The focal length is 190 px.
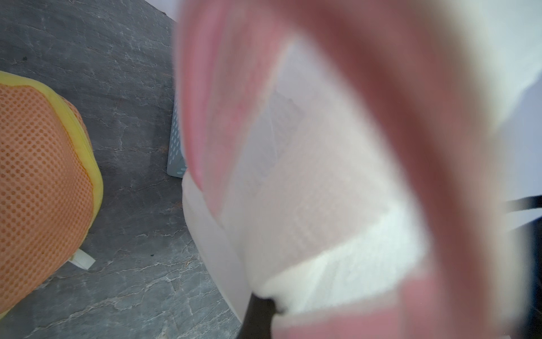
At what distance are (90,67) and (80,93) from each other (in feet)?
0.17

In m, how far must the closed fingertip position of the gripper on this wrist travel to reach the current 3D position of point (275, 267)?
0.05

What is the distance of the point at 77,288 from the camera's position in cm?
21.0

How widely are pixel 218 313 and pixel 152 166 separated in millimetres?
244

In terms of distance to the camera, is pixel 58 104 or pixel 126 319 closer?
pixel 58 104

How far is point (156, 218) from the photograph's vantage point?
28.9 centimetres

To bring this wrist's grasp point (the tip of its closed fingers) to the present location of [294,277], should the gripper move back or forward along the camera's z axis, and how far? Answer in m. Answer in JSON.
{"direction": "back", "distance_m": 0.045}

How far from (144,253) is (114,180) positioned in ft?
0.35

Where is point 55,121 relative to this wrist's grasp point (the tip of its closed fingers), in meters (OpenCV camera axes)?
(-0.187, -0.087, 0.068)

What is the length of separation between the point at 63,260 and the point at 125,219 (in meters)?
0.10

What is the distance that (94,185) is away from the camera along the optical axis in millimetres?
194

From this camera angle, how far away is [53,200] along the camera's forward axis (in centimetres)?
15.6

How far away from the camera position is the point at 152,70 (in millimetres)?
384

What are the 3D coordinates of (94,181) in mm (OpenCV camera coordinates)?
(-182, 13, 194)

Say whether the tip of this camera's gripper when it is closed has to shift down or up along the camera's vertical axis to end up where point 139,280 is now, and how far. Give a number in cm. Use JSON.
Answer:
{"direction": "down", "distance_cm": 8.8}

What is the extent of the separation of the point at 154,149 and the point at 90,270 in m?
0.18

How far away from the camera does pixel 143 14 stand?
42.2 centimetres

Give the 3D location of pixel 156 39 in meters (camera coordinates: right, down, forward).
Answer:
(-0.259, -0.266, 0.422)

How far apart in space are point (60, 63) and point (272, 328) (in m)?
0.42

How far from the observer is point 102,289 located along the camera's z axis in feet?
0.73

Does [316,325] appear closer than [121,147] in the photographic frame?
Yes

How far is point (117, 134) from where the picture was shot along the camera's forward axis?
0.29m

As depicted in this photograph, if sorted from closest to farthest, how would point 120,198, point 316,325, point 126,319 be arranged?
point 316,325, point 126,319, point 120,198

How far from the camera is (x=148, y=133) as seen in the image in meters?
0.33

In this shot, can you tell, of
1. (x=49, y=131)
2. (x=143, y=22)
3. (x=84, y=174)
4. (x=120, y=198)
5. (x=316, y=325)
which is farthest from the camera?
(x=143, y=22)

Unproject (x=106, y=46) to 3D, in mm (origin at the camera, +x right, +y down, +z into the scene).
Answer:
(-295, -200, 336)

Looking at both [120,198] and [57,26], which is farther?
[57,26]
